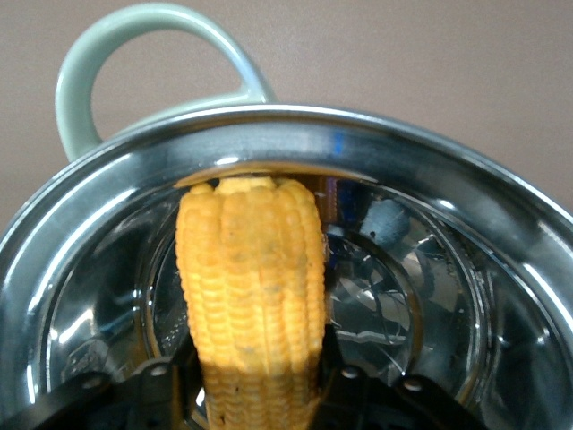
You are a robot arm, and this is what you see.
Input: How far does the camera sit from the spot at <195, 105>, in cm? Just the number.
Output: 22.1
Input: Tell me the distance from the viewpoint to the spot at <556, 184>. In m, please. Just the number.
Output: 0.206
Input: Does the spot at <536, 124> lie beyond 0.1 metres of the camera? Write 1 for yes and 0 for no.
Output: 1
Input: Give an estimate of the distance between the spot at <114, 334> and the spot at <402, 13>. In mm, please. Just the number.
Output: 231
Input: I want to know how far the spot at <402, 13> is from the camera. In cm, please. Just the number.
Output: 20.0
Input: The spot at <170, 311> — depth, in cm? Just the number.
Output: 18.1
